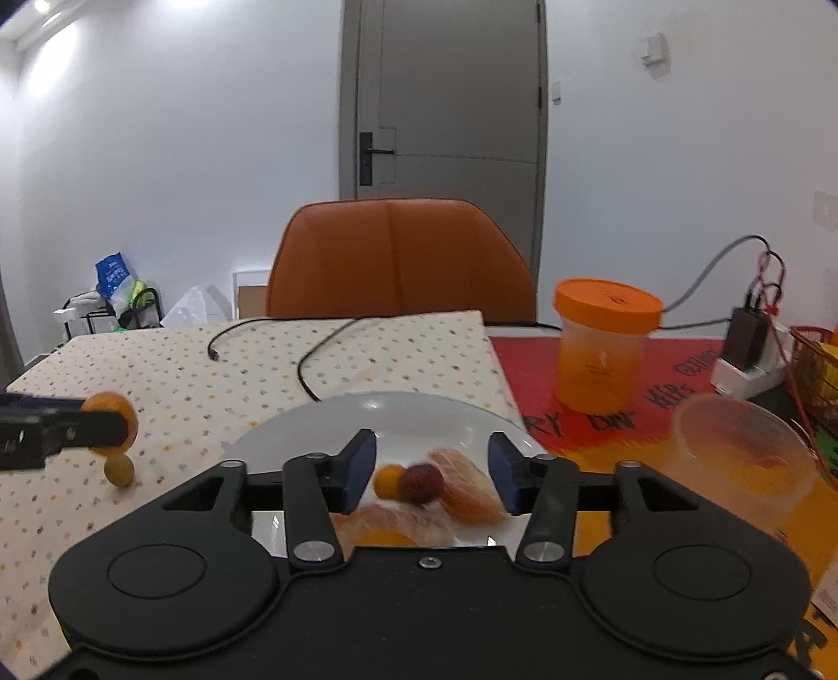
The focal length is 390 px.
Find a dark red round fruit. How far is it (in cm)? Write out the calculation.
Location: (420, 483)
Edges: (398, 484), (443, 484)
Size in pixels = 443 - 398 = 45 px
Actual size ≈ 2.5 cm
Distance = focal length · actual size / size in pixels = 390 · 2.5 / 45 = 21.7 cm
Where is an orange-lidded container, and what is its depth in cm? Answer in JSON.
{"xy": [609, 319], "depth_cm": 28.1}
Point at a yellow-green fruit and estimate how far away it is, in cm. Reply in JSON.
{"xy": [118, 466], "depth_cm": 20.7}
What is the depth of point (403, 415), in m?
0.27
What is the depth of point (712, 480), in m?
0.12
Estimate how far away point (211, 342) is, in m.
0.44
